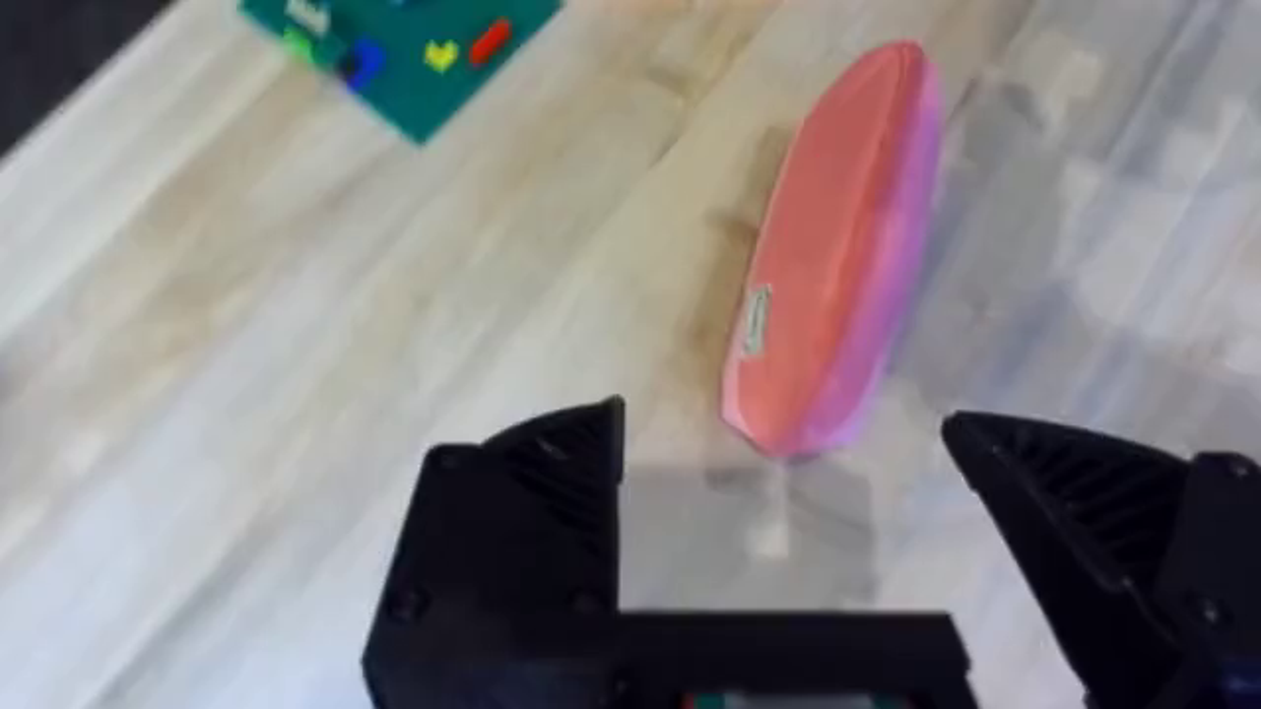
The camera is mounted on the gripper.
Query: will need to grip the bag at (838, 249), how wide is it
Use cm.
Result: That'd be about 8.0 cm.
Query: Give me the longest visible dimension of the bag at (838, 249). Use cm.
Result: Roughly 22.6 cm.
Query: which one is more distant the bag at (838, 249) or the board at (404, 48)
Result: Farther: the board
